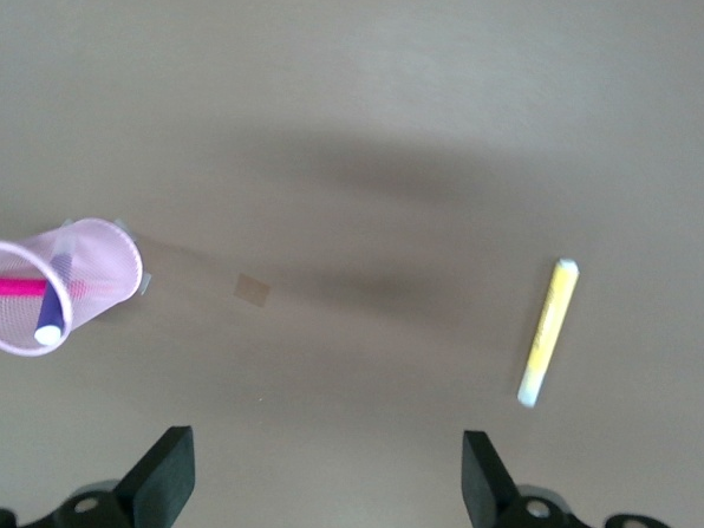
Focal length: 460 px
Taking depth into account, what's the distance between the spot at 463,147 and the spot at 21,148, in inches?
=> 15.0 in
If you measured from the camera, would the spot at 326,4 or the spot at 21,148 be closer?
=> The spot at 326,4
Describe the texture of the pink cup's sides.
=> A fine mesh with tiny holes
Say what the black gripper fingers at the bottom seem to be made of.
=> Plastic, by the look of it
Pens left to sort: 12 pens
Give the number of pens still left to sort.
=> 12 pens
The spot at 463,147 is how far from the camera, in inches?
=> 13.7 in
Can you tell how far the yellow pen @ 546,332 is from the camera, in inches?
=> 14.8 in
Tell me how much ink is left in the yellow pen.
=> Can't tell from the photo
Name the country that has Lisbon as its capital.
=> Lisbon is the capital of Portugal.
